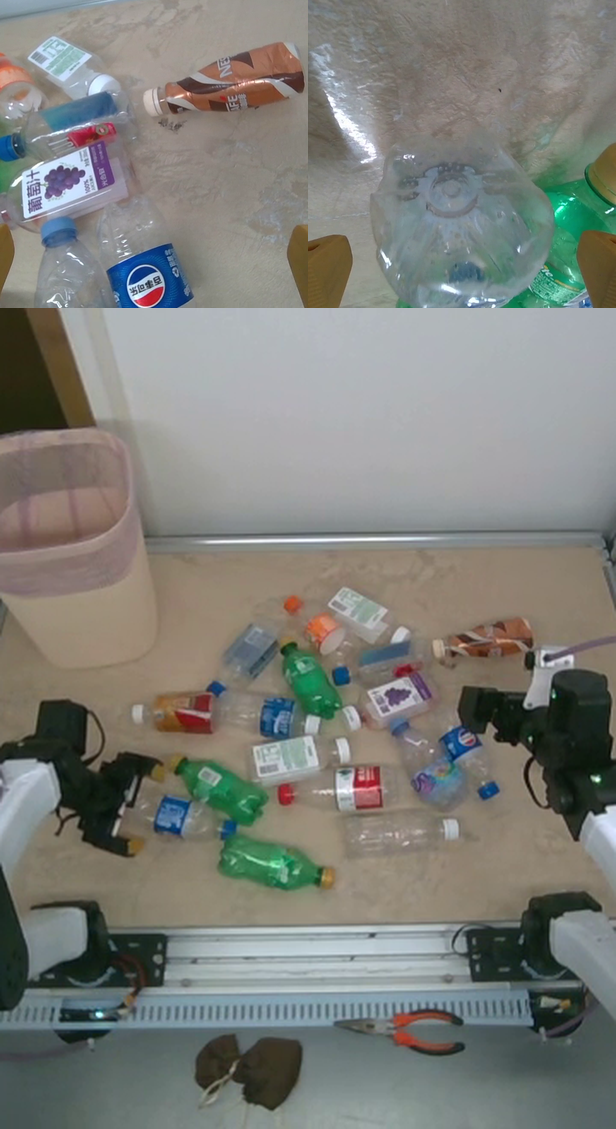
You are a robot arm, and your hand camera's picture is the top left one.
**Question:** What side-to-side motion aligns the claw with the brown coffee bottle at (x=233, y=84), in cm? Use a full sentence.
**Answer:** The arm's lateral step to align the jaws with the brown coffee bottle at (x=233, y=84) is 8.2 cm to the right.

